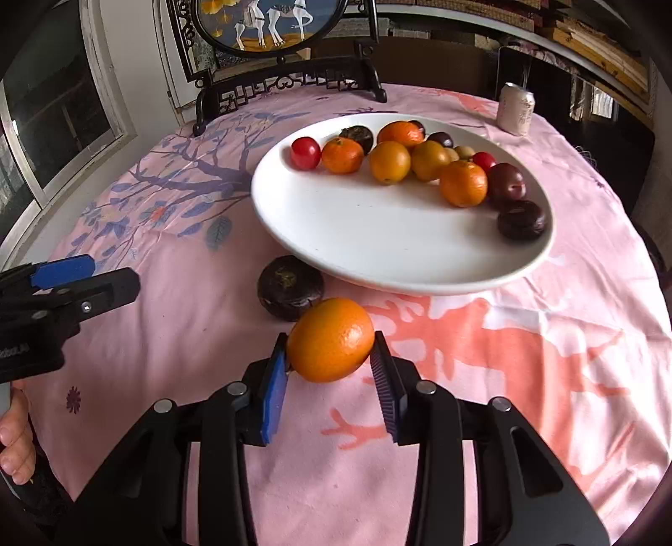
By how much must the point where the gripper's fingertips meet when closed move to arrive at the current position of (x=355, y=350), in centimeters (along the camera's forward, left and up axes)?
(-2.7, -0.8, 0.5)

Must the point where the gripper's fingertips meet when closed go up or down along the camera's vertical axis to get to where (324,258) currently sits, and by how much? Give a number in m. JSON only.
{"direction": "up", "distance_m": 0.044}

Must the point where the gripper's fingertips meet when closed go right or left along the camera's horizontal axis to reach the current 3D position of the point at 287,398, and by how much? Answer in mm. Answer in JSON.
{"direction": "left", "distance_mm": 25}

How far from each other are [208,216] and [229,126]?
0.956 ft

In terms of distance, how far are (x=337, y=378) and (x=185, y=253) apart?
169 millimetres

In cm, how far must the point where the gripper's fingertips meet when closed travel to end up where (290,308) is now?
3.1

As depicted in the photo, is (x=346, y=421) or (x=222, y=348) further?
(x=222, y=348)

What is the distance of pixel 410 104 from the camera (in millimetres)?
390

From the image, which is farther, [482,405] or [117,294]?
[117,294]

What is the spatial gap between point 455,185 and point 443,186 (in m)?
0.01

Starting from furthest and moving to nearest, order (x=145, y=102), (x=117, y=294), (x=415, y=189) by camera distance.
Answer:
(x=145, y=102), (x=415, y=189), (x=117, y=294)

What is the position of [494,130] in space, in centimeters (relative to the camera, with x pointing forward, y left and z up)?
(31.1, -26.2, 23.3)

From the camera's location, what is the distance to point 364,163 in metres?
0.24

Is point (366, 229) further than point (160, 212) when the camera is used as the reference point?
No

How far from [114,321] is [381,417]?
215 millimetres

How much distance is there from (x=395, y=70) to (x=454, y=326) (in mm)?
1170

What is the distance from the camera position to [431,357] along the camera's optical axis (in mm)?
129

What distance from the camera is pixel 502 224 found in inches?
6.21

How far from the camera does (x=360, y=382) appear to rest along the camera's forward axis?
0.413 feet

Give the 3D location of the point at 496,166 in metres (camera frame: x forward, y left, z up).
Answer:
(0.171, -0.137, 0.090)

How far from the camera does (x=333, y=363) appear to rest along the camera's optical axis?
9.9 centimetres

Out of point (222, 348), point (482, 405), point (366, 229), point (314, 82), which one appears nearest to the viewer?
point (482, 405)

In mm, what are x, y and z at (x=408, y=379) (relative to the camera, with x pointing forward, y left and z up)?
(84, -27, -38)

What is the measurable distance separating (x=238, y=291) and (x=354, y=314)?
0.10 meters

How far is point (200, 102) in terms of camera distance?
0.39m

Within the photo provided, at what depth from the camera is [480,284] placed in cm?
11.2

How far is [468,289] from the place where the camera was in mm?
112
